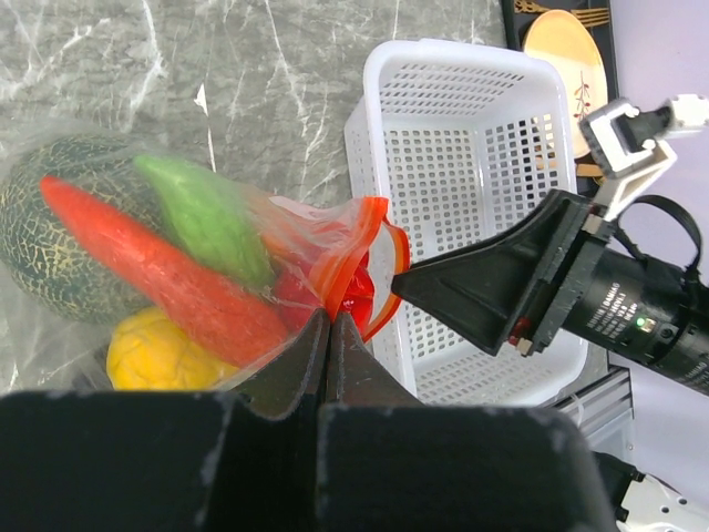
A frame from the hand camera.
I need to know if the spot at pixel <145, 366> is closer than 10 cm to the camera.
no

How far back from the lens is the spot at pixel <259, 292>? Reply in plain English.
The camera is separated from the spot at pixel <259, 292> by 23.2 cm.

Camera distance of the spot at pixel <201, 371>? Reply in plain English.
The camera is separated from the spot at pixel <201, 371> by 23.6 cm.

Order the spot at pixel <609, 55> and the spot at pixel <301, 19> by distance to the camera: which is closest? Reply in plain English.
Between the spot at pixel <609, 55> and the spot at pixel <301, 19>, the lens is nearest to the spot at pixel <301, 19>.

